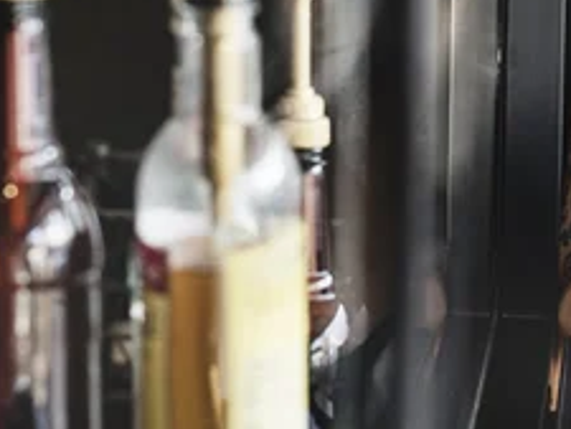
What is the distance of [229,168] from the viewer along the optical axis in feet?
1.69

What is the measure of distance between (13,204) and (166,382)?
0.27 feet

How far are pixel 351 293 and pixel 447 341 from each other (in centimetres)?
53

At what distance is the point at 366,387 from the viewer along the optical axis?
0.78 meters

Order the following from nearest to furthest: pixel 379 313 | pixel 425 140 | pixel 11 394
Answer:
pixel 11 394 → pixel 379 313 → pixel 425 140

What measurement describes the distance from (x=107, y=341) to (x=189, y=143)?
6 centimetres

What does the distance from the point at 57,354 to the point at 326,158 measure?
0.23 metres

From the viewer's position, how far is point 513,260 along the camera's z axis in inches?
83.2

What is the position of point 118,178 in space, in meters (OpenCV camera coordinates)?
(-0.04, -0.01, 0.47)

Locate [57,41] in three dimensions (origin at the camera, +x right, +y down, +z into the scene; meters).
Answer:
(-0.06, -0.04, 0.43)

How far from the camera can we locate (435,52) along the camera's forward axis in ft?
3.41

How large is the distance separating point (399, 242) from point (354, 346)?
3.9 inches

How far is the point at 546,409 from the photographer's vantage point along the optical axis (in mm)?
1711

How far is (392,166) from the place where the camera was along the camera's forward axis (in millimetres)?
817

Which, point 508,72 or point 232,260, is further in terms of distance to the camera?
point 508,72

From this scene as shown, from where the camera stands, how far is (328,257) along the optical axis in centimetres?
70

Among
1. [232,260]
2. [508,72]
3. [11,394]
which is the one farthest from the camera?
[508,72]

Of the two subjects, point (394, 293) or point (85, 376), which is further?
point (394, 293)

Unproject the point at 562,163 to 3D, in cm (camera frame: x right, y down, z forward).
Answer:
(34, -6, 208)

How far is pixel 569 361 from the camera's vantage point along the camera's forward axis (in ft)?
4.87

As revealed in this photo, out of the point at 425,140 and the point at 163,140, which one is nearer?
the point at 163,140

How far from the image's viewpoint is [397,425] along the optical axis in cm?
86

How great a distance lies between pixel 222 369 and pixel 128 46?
0.13 metres
